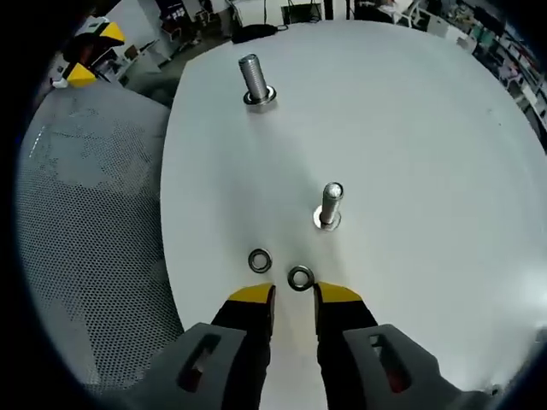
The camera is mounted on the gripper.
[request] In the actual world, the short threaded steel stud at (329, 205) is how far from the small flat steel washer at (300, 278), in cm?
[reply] 6.6 centimetres
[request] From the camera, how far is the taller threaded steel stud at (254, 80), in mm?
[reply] 146 millimetres
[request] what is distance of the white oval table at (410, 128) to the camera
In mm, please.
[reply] 151 millimetres
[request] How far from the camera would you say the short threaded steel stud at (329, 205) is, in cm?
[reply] 8.8 centimetres
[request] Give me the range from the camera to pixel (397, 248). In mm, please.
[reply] 120 millimetres
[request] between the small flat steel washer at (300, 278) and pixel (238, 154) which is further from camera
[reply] pixel (238, 154)
